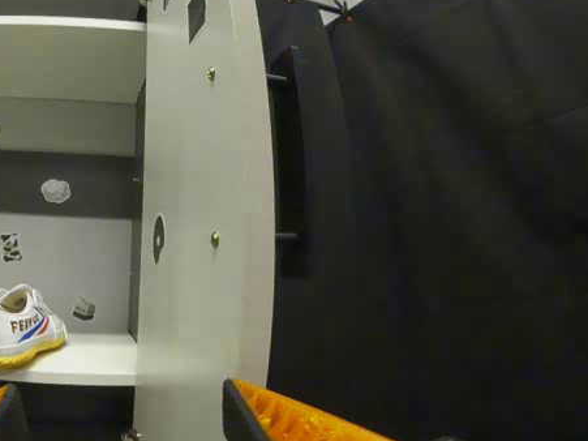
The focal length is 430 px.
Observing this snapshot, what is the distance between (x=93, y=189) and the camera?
0.63m

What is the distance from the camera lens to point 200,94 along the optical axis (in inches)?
9.20

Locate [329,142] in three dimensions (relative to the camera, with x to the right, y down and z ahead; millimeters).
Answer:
(102, -227, 1102)

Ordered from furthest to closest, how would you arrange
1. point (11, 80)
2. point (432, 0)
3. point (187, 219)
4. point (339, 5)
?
1. point (339, 5)
2. point (432, 0)
3. point (11, 80)
4. point (187, 219)

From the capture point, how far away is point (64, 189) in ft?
1.99

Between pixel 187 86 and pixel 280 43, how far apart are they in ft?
3.14

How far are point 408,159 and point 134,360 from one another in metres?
0.84

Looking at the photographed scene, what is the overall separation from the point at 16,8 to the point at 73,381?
69.3 centimetres

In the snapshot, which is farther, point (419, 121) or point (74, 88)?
point (419, 121)

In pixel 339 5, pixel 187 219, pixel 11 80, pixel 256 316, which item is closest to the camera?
pixel 256 316

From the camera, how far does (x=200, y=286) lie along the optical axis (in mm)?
221

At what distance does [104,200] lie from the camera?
639 millimetres

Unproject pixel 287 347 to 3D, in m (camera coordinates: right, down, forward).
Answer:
(0.004, 0.334, 0.952)

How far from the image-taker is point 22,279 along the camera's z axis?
1.823ft

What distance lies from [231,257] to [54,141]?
58.8 centimetres

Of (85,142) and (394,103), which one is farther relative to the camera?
(394,103)

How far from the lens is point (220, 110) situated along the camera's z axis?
0.20 metres

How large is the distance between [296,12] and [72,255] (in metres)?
1.05

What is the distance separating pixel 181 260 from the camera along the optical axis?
257 millimetres

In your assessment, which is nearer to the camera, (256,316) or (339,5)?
(256,316)

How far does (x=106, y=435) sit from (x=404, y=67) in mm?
1143

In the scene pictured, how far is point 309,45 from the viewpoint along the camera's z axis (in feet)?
3.78

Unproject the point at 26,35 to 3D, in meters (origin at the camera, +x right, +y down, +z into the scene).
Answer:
(-0.322, -0.276, 0.403)
